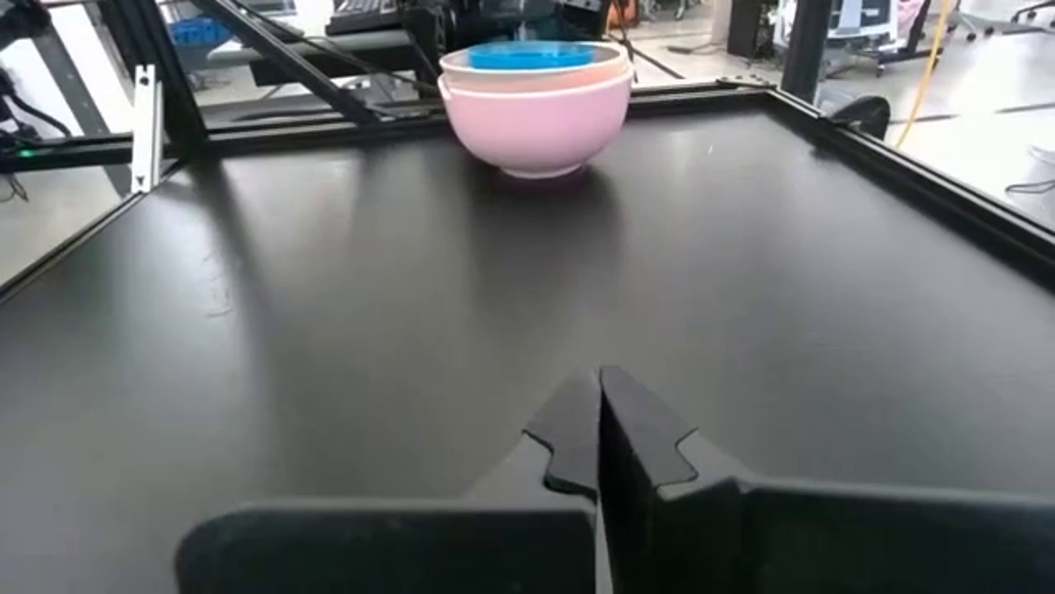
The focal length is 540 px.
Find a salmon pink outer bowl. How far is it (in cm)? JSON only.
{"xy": [536, 121], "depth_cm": 44.5}
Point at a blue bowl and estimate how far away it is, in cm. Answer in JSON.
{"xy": [531, 56], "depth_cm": 52.1}
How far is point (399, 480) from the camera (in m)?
0.228
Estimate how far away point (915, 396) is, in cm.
24.6
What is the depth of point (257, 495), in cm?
22.8
